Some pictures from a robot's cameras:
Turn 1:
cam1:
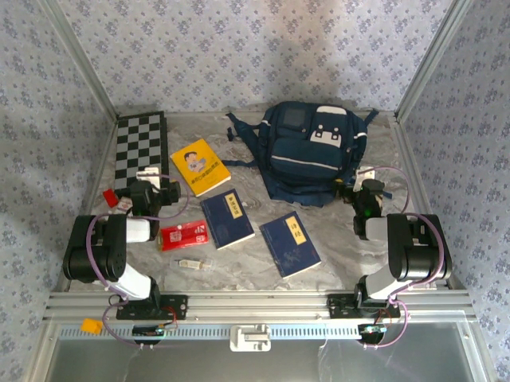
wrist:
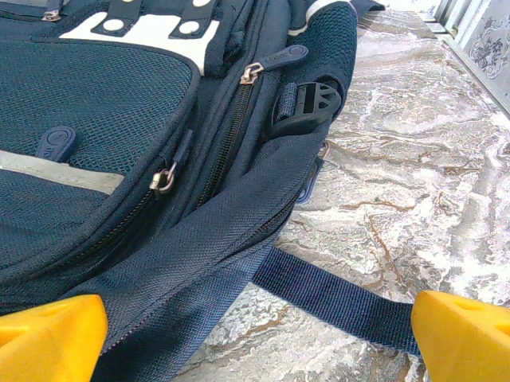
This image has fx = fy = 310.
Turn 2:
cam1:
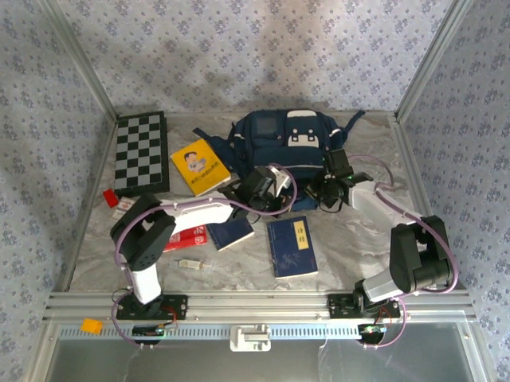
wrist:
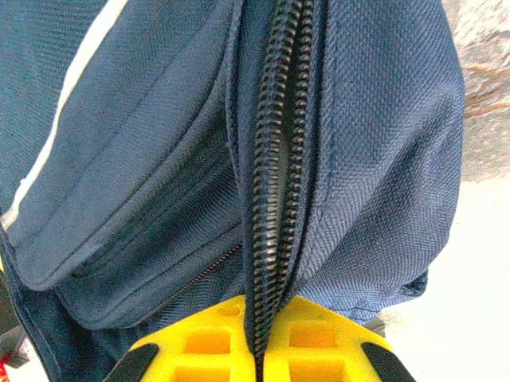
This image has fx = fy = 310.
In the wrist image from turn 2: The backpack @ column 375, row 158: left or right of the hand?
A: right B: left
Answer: A
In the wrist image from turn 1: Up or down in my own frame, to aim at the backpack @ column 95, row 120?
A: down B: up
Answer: B
